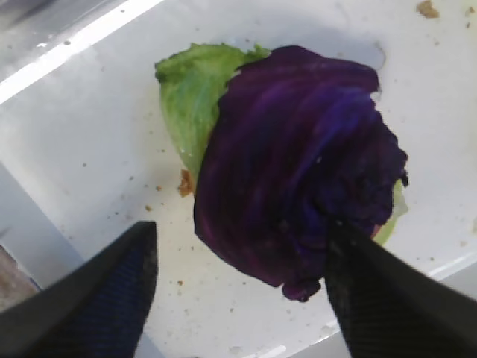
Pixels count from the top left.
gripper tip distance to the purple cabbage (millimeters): 33
